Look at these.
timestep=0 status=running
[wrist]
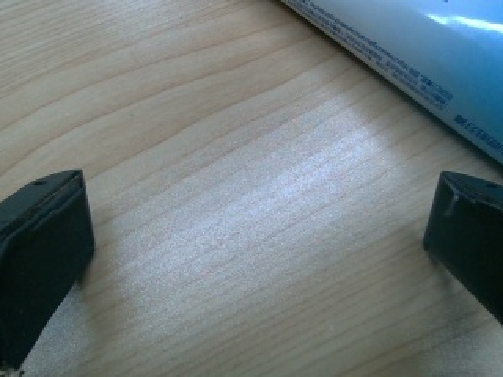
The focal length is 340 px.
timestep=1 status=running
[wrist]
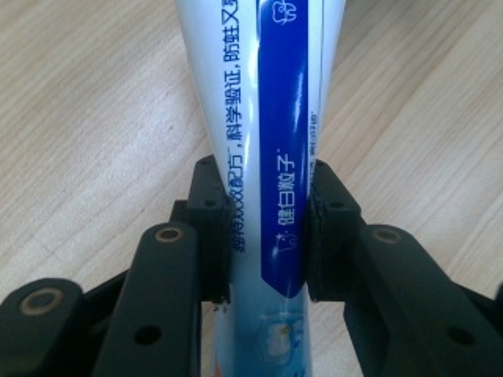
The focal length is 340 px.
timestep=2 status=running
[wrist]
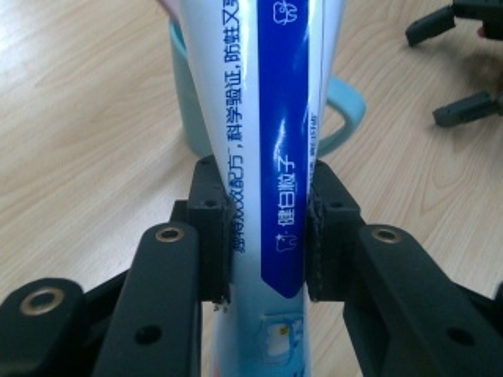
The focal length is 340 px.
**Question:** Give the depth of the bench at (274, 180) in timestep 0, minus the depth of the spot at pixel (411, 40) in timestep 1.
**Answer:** -67 mm

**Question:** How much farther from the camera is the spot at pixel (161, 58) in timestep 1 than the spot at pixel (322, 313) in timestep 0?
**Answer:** 62 mm

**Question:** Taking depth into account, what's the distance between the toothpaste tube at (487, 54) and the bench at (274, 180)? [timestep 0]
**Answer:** About 67 mm

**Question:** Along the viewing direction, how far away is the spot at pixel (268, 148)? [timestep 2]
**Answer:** About 78 mm

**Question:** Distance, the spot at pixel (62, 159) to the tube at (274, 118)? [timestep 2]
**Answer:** About 210 mm

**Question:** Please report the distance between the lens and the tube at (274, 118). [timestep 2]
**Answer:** About 77 mm

